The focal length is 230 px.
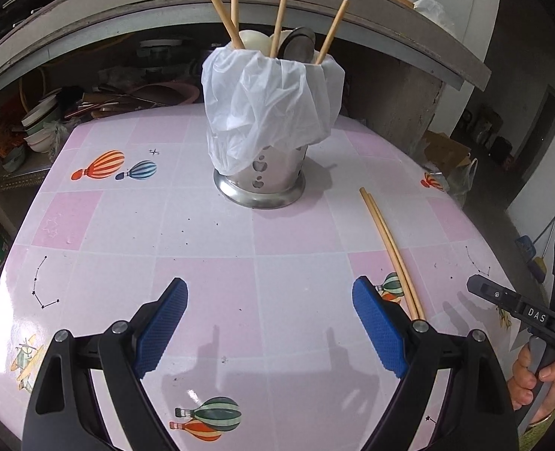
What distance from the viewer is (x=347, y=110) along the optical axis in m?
0.649

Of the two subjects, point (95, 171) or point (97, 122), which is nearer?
point (95, 171)

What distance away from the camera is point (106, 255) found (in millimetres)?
191

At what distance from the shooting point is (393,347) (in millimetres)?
68

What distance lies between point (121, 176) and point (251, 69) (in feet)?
0.770

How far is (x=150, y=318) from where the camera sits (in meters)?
0.074

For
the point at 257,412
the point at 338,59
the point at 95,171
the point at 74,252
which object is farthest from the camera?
the point at 338,59

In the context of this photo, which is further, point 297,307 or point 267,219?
point 267,219

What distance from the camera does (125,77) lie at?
1.643 ft

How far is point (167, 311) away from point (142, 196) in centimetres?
21.3

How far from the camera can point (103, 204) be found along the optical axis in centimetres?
22.9

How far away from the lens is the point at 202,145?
323 mm

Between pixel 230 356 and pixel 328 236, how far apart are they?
16.4 centimetres

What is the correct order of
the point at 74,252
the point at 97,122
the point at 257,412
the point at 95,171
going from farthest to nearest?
1. the point at 97,122
2. the point at 95,171
3. the point at 74,252
4. the point at 257,412

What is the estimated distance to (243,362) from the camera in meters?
0.161

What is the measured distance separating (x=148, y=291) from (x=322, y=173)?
273mm

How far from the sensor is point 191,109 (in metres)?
0.375

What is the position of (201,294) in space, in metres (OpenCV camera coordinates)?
(-0.067, 0.062, 0.191)

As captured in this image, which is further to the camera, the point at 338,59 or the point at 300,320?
the point at 338,59

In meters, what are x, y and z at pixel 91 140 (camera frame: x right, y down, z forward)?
(-0.328, -0.148, 0.286)

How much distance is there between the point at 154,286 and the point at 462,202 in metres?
1.609

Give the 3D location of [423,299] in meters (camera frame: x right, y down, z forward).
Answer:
(0.170, 0.088, 0.221)

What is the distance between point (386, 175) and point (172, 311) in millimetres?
378
